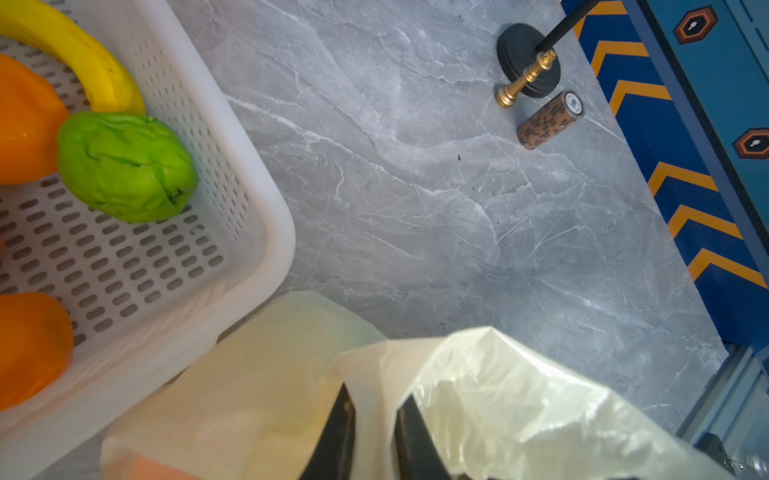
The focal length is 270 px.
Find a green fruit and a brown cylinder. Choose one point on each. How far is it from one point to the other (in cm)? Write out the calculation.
Green fruit: pixel (125, 167), depth ≈ 16.0 cm
Brown cylinder: pixel (549, 121), depth ≈ 34.7 cm
Gap across the image ≈ 38.6 cm
Depth gap = 34.7 - 16.0 = 18.7 cm
Straight-line distance = √(gap across the image² + depth gap²) = √(38.6² + 18.7²) = 42.9 cm
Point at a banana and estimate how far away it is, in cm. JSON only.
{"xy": [83, 63], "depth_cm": 19.2}
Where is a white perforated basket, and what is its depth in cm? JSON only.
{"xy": [257, 233], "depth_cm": 16.3}
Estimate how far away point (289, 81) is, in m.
0.287
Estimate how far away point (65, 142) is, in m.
0.153
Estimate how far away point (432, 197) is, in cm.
31.8
